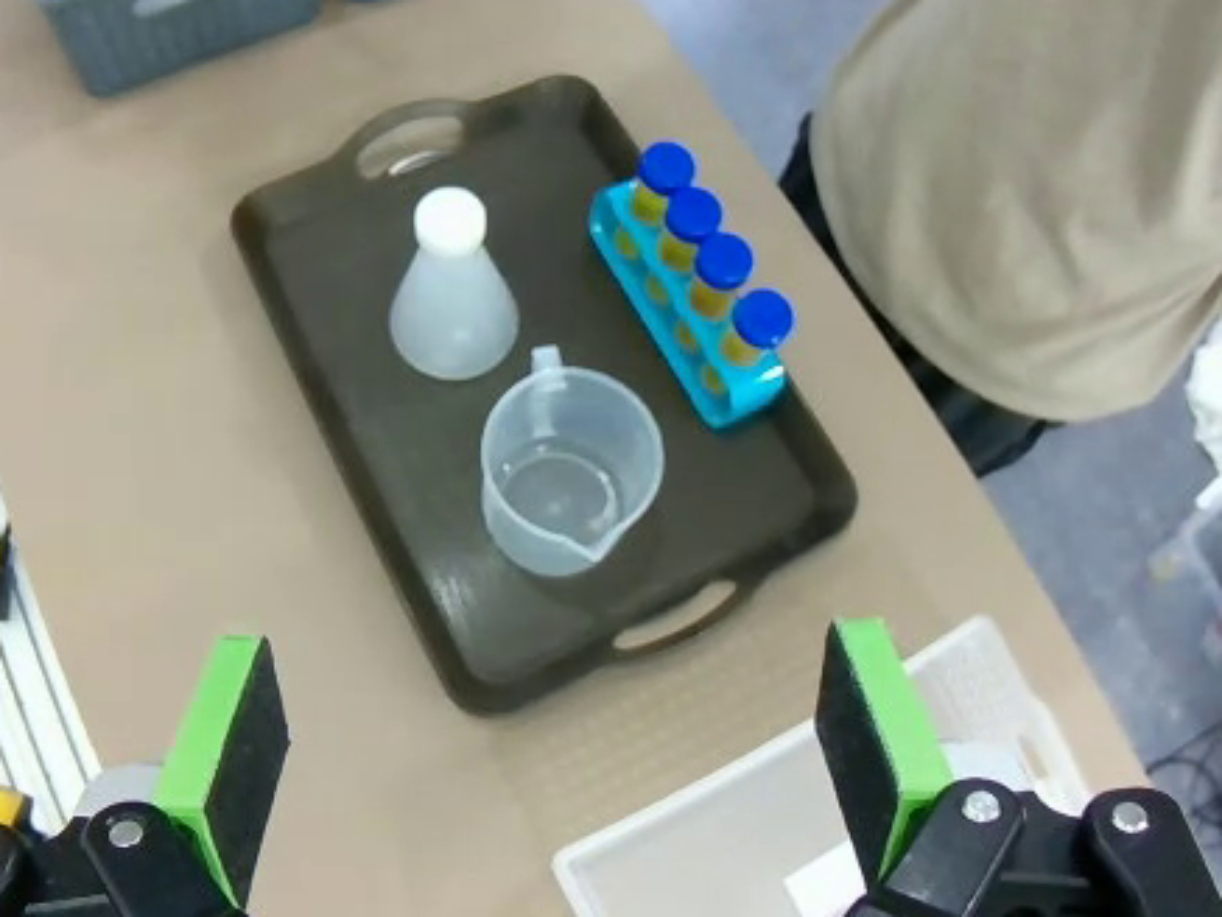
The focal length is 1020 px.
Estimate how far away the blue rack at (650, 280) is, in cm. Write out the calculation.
Physical size ≈ 17.6 cm
Opposite edges: (615, 185), (754, 411)
Apparent size = √((754 - 615)² + (411 - 185)²) = 265 px
Depth = focal length × physical size / apparent size = 1020 × 17.6 / 265 = 67.7 cm
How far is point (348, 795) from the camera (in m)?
0.554
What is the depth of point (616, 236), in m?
0.677
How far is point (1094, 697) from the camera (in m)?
0.594
